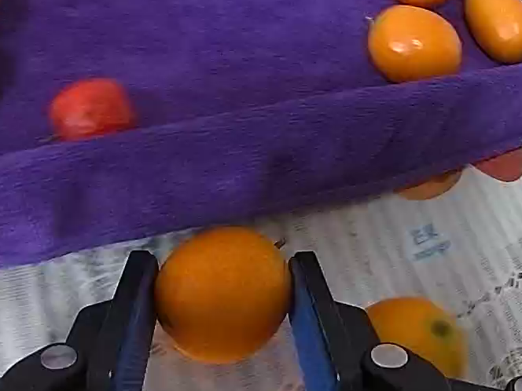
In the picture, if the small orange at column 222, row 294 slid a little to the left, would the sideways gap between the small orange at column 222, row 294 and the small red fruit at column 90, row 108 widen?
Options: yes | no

no

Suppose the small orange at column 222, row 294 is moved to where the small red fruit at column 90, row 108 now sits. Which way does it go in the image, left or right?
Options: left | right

left

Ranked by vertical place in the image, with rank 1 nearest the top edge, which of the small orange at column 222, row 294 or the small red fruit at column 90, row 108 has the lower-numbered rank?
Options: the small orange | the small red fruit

the small red fruit

